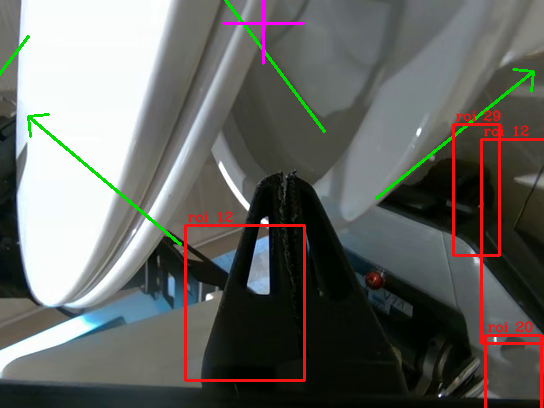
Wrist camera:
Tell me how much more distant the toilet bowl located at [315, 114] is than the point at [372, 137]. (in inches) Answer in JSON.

{"result_in": 6.3}

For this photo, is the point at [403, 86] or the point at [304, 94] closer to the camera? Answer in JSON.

{"result": "point at [403, 86]"}

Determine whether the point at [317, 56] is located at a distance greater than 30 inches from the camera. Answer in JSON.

{"result": false}

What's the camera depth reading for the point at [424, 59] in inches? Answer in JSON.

{"result_in": 8.9}

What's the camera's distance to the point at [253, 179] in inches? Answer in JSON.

{"result_in": 15.8}

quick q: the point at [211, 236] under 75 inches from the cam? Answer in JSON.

{"result": true}

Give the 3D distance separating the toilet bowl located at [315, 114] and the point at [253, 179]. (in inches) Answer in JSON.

{"result_in": 4.2}

